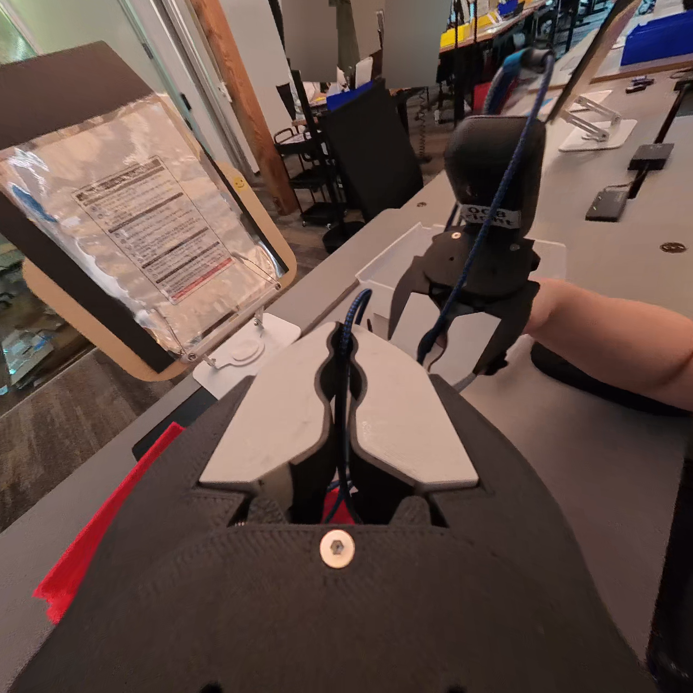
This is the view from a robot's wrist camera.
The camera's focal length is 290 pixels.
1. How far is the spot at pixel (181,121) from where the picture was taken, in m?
That's 0.437 metres.
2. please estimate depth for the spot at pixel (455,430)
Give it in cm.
That's 7.6 centimetres.
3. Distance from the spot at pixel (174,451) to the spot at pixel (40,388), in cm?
approx 309.8 centimetres
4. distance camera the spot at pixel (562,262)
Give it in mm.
The depth is 480 millimetres.
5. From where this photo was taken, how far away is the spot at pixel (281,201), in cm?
The spot at pixel (281,201) sits about 304.6 centimetres away.
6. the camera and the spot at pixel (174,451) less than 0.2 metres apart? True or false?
True
